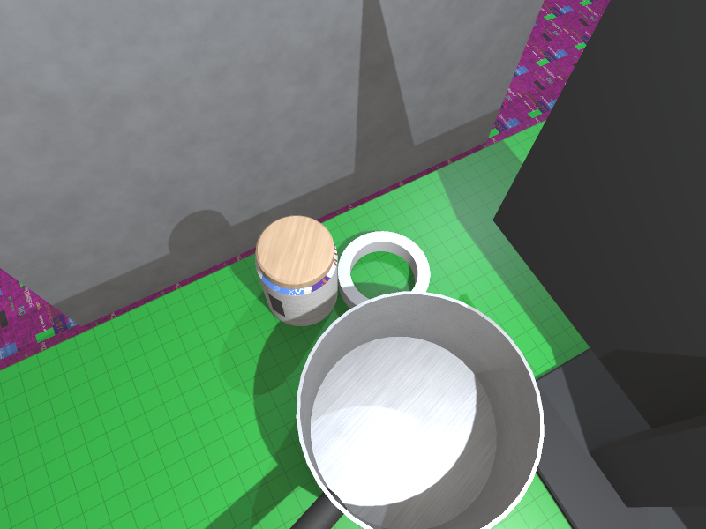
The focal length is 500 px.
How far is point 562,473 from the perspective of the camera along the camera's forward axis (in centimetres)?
48.0

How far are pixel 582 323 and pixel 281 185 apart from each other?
792mm

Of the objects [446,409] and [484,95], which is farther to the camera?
[484,95]

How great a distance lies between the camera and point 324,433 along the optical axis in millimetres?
495

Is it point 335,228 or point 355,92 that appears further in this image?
point 355,92

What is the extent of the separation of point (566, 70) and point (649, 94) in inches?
58.47

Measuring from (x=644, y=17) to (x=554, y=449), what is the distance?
1.264ft

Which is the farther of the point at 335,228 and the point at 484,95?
the point at 484,95

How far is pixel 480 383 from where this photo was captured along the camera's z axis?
0.52 m

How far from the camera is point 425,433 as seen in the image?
19.61 inches

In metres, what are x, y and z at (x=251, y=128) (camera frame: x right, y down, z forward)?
(-0.189, -0.253, 0.920)

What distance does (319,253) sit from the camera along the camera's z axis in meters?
0.46

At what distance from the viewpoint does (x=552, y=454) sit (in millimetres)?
487

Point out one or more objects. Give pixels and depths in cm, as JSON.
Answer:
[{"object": "pot", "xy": [417, 417], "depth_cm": 50.5}, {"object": "jar", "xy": [297, 270], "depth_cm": 45.4}]

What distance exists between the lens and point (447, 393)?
51.6 cm

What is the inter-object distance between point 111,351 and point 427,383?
1.108 ft

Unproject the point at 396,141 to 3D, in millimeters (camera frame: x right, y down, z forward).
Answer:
(106, -299, 1207)

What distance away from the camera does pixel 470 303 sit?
0.57 m
